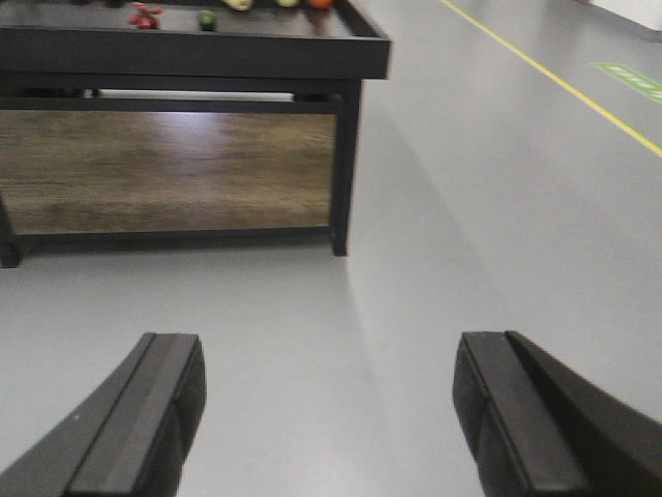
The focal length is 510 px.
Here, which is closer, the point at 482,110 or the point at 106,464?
the point at 106,464

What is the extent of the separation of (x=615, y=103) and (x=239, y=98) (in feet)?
9.126

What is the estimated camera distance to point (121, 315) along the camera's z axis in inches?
57.16

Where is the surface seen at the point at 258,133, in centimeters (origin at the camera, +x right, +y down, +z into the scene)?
(-20.5, -27.9, 143.9)

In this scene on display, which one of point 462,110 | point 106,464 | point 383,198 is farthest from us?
point 462,110

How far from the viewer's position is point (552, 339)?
59.55 inches

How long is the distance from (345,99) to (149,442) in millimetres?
1385

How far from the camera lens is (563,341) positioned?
1508 mm

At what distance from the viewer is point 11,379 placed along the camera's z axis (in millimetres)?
1256

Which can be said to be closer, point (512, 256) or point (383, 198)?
point (512, 256)

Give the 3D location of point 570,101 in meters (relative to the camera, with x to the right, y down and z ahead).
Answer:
(1.485, -0.805, 3.186)

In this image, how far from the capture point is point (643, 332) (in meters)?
1.567

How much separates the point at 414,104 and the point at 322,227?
1.561m

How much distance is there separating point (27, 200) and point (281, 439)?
3.177ft

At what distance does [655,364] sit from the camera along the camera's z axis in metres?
1.461

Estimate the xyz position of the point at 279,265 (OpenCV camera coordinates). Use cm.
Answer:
(-16.9, 11.2, 168.1)

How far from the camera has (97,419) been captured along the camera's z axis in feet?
0.357

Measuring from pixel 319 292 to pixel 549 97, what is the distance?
2.373 meters

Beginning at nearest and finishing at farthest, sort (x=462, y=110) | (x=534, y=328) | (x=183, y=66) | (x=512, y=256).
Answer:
(x=183, y=66)
(x=534, y=328)
(x=512, y=256)
(x=462, y=110)

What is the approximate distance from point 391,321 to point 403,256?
326 millimetres

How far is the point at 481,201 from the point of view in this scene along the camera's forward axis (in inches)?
83.42

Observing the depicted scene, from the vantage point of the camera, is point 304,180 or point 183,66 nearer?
point 183,66

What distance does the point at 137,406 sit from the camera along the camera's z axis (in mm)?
114
